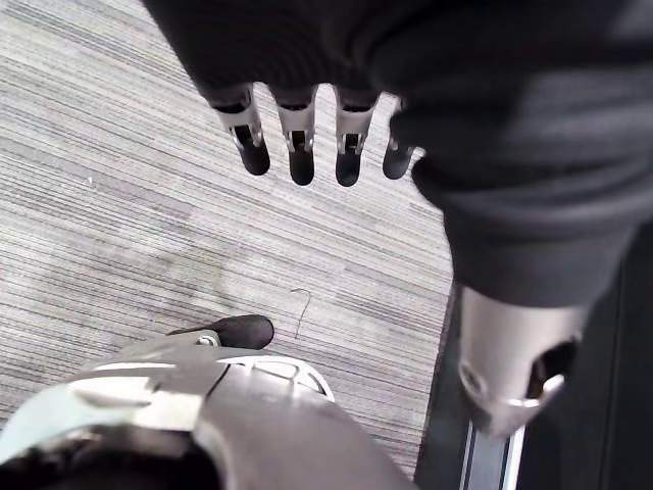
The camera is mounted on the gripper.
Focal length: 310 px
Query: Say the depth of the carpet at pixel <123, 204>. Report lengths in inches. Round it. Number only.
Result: 21
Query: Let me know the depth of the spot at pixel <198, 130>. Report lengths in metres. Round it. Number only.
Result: 0.59
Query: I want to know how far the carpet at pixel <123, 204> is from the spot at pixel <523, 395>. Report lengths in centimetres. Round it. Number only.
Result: 63
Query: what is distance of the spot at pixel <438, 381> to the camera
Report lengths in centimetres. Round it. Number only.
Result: 65
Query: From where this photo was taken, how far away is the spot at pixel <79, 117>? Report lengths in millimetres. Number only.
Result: 532
